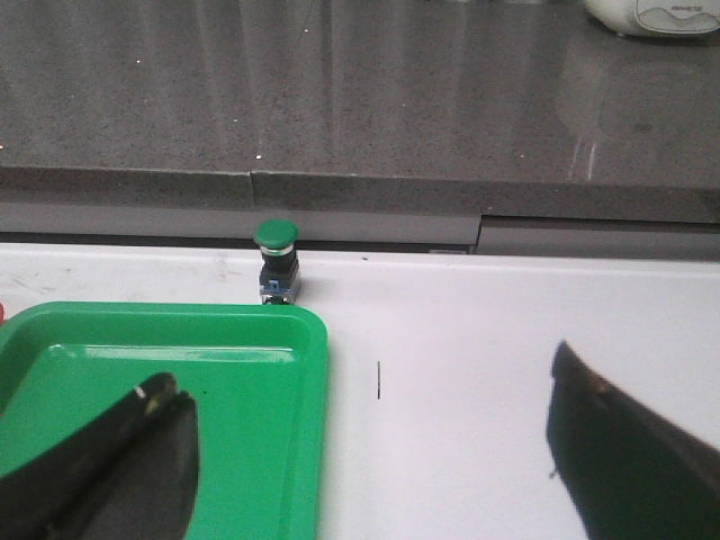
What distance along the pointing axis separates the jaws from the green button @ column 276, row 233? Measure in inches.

14.1 in

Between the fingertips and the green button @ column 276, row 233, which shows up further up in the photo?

The green button @ column 276, row 233

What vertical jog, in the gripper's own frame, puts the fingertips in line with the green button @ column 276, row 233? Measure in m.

Down by 0.079 m

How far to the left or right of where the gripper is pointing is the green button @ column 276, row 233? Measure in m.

Left by 0.075 m

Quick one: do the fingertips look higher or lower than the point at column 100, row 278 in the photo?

Lower

